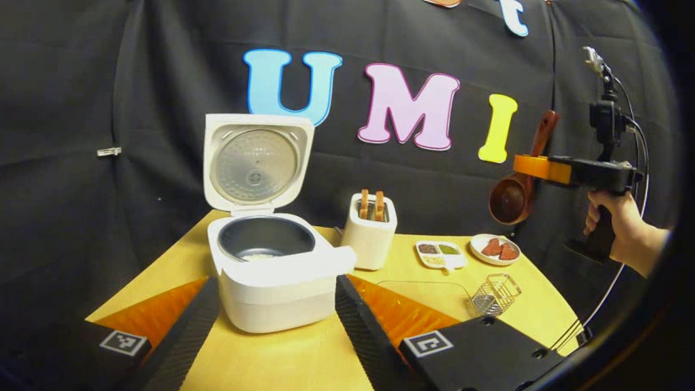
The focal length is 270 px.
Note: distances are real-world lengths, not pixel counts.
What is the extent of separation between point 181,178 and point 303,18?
81.1 centimetres

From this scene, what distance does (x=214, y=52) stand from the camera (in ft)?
2.32

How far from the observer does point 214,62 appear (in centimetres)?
72.3

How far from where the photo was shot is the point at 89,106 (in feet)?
1.73

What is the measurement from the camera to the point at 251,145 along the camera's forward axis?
20.35 inches

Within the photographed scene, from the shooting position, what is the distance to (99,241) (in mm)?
673

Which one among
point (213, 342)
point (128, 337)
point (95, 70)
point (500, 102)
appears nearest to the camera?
point (128, 337)

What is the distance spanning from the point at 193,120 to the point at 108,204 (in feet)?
1.68

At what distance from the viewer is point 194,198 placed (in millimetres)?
903

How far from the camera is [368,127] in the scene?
877 millimetres

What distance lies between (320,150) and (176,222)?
2.194ft

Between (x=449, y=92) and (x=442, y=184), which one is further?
(x=442, y=184)

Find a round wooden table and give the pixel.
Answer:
[273, 372]

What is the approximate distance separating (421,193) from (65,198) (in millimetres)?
1247

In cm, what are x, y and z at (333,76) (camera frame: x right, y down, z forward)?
(-3.0, -44.2, 81.3)

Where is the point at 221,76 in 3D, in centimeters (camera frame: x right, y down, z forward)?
(-41.2, -45.9, 74.9)

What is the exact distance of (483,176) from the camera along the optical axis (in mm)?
1014

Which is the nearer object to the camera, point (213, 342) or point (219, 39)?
point (213, 342)
